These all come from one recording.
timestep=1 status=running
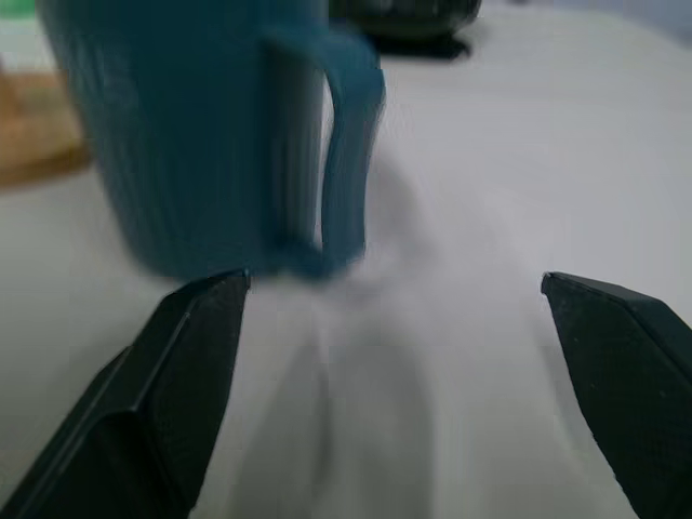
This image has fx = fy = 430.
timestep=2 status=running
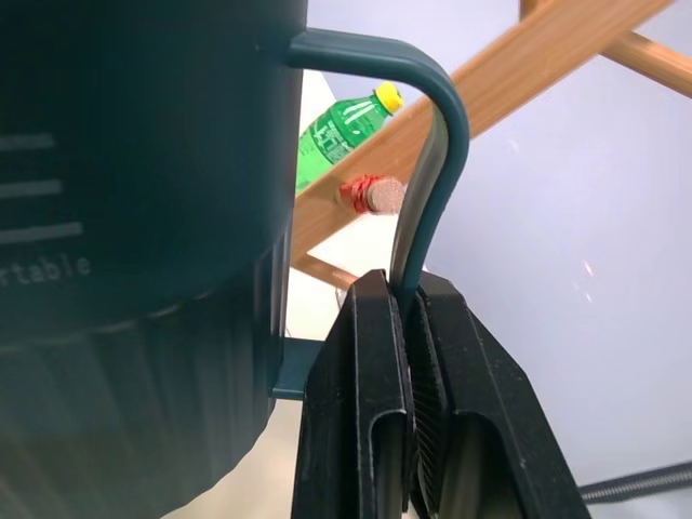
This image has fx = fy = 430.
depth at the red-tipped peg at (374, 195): 178 mm
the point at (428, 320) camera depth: 73 mm
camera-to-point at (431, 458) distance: 66 mm
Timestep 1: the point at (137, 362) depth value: 62 mm
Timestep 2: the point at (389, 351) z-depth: 66 mm
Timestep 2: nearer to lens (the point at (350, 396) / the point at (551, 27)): the point at (350, 396)
